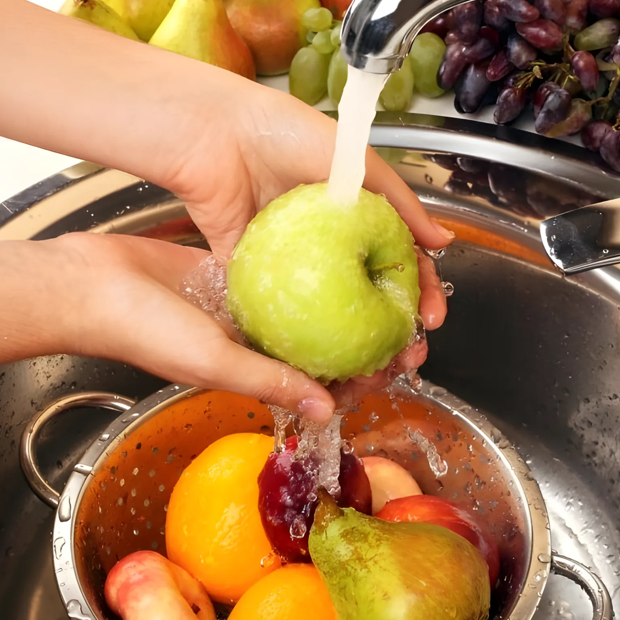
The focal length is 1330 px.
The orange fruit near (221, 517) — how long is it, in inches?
close to 3.0 in
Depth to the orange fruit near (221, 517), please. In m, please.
About 0.617 m from the camera.
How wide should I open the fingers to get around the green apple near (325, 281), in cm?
About 7.8 cm, judging by the image.
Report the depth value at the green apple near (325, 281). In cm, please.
That's 54.0 cm.
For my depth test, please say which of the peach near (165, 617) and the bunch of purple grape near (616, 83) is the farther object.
Looks like the bunch of purple grape.
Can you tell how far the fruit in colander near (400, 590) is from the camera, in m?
About 0.536 m.
